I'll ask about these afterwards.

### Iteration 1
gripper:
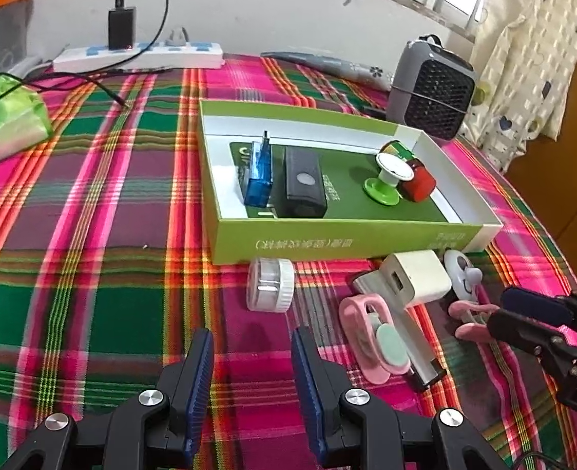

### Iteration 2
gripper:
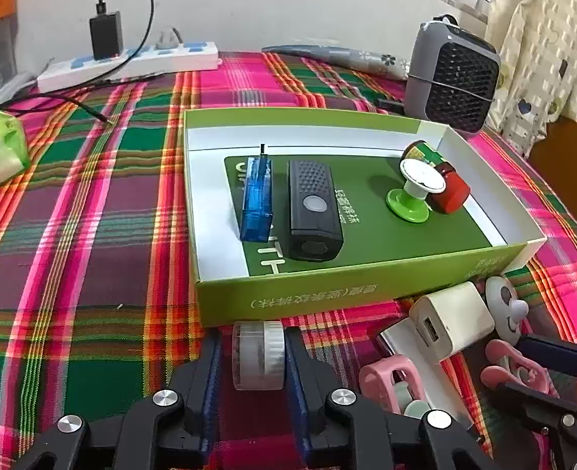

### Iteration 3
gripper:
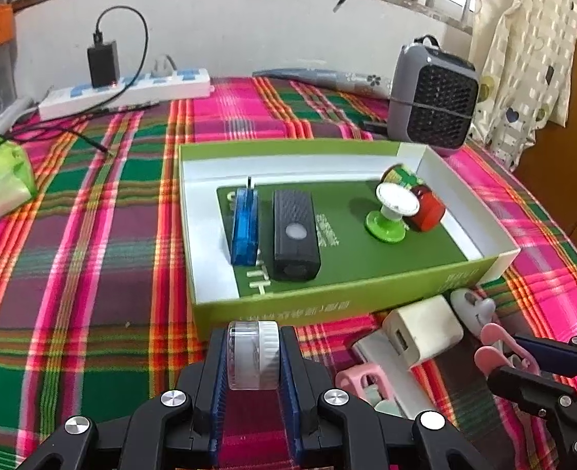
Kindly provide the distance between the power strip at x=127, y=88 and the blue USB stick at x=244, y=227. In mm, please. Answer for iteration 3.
317 mm

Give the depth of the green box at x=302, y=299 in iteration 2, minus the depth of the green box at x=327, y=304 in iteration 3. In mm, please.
-24 mm

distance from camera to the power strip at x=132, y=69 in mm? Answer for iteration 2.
330 mm

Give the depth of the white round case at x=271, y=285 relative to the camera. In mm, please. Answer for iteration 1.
142 mm

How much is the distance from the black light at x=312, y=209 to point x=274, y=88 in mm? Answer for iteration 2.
244 mm

